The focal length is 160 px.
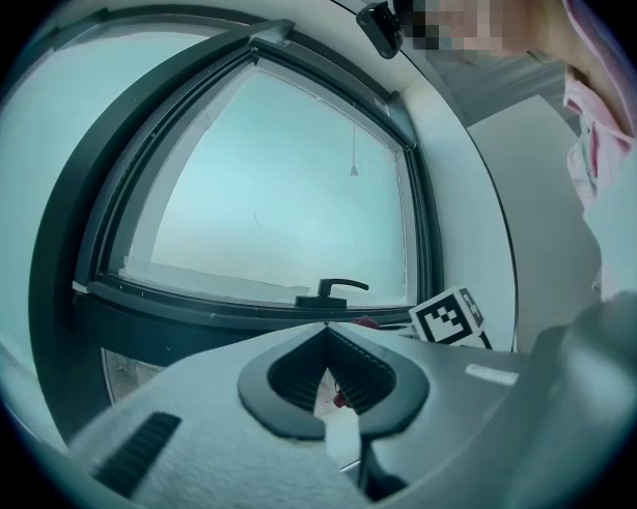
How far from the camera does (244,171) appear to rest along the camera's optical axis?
30.4 centimetres

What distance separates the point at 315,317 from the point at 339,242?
207mm

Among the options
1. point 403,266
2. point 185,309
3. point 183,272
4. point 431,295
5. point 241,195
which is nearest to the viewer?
point 185,309

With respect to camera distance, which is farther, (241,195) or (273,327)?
(241,195)

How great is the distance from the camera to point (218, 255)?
0.26 metres

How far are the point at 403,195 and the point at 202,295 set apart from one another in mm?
752

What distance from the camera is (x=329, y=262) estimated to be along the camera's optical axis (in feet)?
1.23

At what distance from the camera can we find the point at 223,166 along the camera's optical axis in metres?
0.28

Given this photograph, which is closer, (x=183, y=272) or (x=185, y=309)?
(x=185, y=309)

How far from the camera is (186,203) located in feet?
0.78

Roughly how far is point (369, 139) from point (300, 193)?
536mm

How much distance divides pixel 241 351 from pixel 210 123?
47.4cm

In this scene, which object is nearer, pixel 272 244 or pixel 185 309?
pixel 185 309

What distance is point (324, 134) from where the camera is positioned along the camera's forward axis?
456 mm

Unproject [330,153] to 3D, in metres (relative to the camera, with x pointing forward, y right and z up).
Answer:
(0.450, 0.037, 0.325)

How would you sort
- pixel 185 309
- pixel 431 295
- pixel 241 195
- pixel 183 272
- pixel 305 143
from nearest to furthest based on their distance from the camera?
1. pixel 185 309
2. pixel 183 272
3. pixel 241 195
4. pixel 305 143
5. pixel 431 295

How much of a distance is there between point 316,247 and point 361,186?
294 millimetres

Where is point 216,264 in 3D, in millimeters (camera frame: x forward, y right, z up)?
(253, -182, -20)

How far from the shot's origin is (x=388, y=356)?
6.5 cm

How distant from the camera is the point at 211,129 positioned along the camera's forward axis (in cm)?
27.0

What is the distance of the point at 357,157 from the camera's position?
52.0 centimetres

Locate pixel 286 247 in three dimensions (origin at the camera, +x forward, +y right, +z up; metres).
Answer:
(0.327, -0.067, 0.015)

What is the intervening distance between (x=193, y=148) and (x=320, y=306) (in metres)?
0.43
